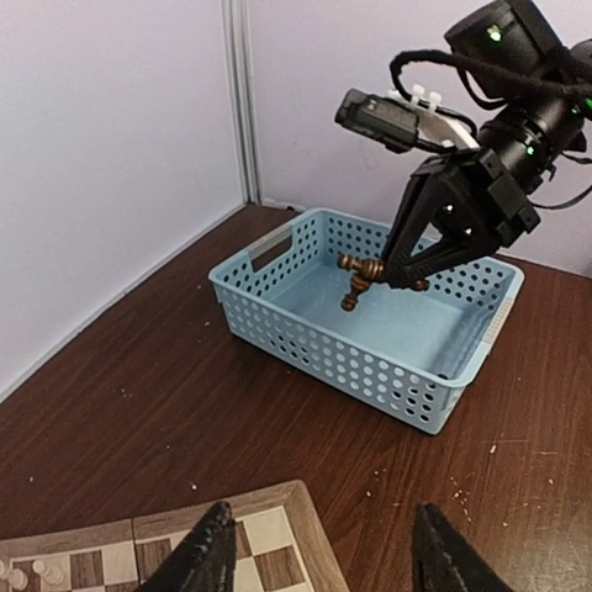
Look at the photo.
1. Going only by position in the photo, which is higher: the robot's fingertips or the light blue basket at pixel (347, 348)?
The light blue basket at pixel (347, 348).
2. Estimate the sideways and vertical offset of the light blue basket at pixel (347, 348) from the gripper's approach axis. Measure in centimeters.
Right: 1.9 cm, then down: 9.4 cm.
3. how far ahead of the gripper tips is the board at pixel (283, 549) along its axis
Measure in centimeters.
10.6 cm.
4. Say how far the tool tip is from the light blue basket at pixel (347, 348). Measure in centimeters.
27.0 cm.
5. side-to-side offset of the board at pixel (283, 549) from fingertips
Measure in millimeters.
Left: 30 mm.
